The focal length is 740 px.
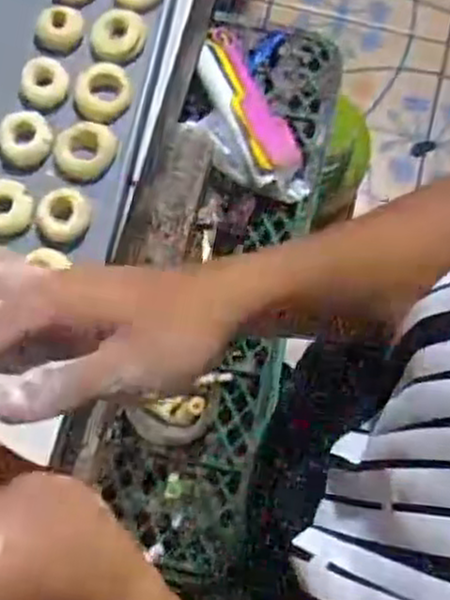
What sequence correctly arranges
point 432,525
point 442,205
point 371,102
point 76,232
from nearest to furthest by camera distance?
1. point 432,525
2. point 442,205
3. point 76,232
4. point 371,102

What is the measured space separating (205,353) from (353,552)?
0.419 ft

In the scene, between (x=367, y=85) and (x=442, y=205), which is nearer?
(x=442, y=205)

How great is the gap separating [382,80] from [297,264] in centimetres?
138.6

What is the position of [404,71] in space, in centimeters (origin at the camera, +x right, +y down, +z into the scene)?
(40.8, -52.0, 169.1)

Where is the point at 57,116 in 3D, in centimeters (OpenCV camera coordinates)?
(-13.8, -15.1, 61.0)

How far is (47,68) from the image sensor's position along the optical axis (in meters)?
0.618

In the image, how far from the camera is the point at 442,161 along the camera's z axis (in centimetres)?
164.7

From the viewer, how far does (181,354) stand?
34.7cm

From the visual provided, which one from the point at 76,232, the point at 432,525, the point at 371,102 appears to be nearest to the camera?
the point at 432,525

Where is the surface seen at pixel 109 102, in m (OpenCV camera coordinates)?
(-0.096, -0.164, 0.614)

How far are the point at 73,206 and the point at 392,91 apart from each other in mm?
1248

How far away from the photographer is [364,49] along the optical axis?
65.74 inches

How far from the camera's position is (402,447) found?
1.149ft

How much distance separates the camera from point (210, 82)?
79.5cm

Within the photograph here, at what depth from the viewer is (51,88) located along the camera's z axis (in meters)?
0.624

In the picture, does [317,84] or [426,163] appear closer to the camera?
[317,84]

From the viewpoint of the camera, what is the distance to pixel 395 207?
18.71 inches

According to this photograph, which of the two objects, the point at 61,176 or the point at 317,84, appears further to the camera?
the point at 317,84

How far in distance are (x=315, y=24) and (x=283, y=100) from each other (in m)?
0.953

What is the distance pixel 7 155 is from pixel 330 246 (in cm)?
31.2

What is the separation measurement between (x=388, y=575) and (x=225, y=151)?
1.724 ft

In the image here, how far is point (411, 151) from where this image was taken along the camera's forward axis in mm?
1636
